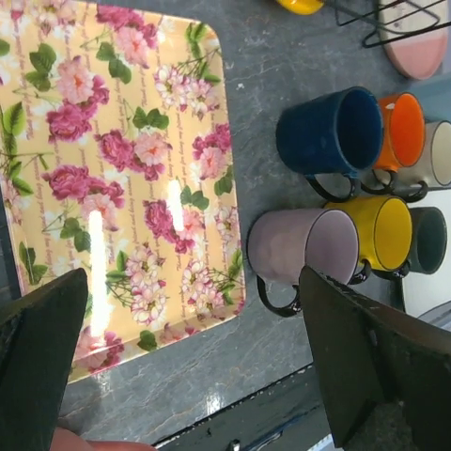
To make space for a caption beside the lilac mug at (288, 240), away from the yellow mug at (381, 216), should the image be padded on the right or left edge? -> Left
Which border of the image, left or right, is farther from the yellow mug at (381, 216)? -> Left
